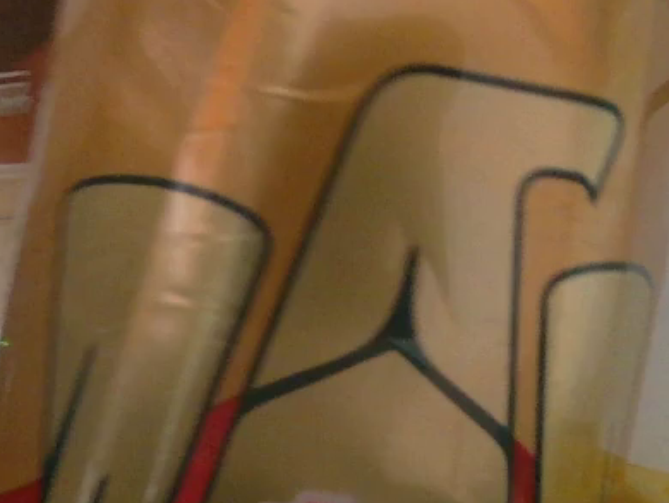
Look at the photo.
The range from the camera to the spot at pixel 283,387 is 6.2 centimetres.
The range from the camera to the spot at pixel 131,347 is 6.1 centimetres.
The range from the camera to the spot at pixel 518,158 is 6.4 centimetres.
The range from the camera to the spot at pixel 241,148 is 6.1 centimetres.
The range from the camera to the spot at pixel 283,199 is 6.1 centimetres.
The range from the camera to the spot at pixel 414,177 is 6.2 centimetres.
